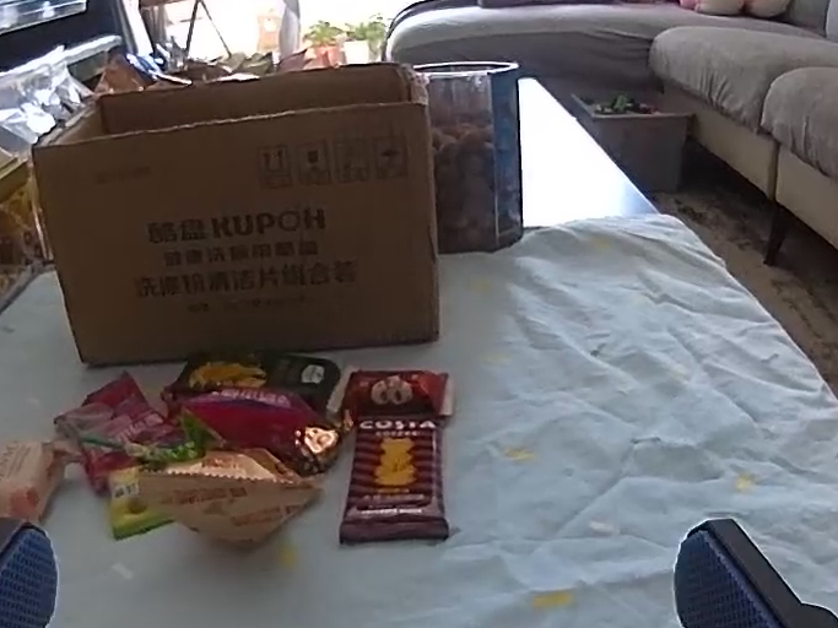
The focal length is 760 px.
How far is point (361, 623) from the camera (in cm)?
26.8
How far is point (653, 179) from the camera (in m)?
1.809
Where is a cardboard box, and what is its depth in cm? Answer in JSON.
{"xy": [255, 214], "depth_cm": 41.8}
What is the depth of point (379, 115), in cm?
39.4
